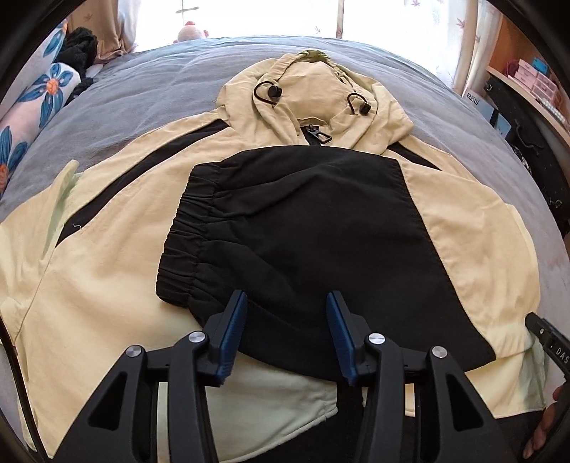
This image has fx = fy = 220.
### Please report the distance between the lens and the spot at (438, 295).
4.7 in.

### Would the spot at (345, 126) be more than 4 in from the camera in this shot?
Yes.

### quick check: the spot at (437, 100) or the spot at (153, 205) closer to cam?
The spot at (153, 205).

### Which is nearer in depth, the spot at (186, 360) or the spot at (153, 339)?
The spot at (186, 360).

